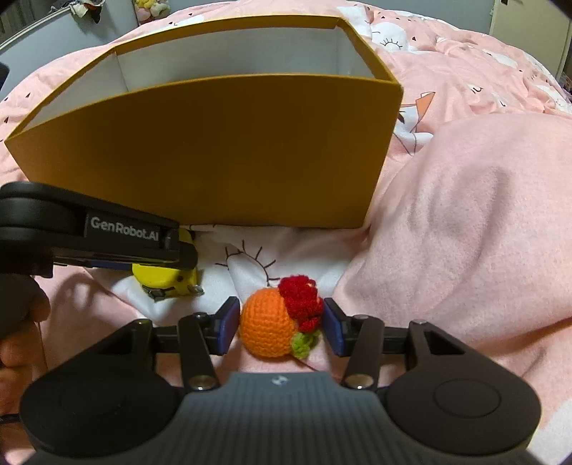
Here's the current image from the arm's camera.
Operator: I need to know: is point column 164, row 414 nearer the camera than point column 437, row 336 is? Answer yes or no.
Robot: Yes.
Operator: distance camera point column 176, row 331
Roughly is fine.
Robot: 8 centimetres.
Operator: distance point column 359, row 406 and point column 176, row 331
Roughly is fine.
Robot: 6 centimetres.
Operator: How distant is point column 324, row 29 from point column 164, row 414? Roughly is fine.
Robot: 31 centimetres.
